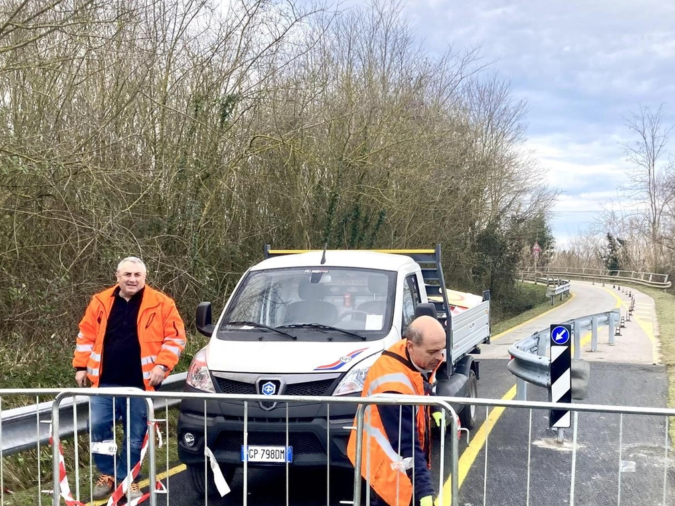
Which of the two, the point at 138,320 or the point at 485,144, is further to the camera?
the point at 485,144

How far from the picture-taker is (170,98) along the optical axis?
11990mm

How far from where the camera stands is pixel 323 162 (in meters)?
15.8

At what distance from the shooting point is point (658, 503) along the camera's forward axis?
18.2 feet

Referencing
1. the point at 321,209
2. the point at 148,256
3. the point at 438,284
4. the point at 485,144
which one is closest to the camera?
the point at 438,284

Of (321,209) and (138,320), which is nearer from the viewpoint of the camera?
(138,320)

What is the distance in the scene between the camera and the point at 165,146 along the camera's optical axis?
1188 centimetres

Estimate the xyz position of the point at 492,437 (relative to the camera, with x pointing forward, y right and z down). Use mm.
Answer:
(7721, 1703, 2026)

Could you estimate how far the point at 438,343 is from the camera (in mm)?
3756

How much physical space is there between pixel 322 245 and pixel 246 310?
32.8 feet

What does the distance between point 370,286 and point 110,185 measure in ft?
15.5

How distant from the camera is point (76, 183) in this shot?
370 inches

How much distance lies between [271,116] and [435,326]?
36.7 ft

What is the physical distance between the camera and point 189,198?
11.7 m

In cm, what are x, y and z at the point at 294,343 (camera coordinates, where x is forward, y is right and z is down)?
(588, -35, 74)

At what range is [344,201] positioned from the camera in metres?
16.9

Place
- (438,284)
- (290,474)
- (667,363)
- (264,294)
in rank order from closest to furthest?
(290,474)
(264,294)
(438,284)
(667,363)

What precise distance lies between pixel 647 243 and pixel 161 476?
62630 millimetres

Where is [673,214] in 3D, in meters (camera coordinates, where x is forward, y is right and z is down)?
(42.76, 21.05, -2.40)

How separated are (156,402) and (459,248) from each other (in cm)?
2247

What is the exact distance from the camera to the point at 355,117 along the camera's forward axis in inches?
670

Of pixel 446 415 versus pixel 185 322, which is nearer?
pixel 446 415

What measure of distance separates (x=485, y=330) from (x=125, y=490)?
5.75m
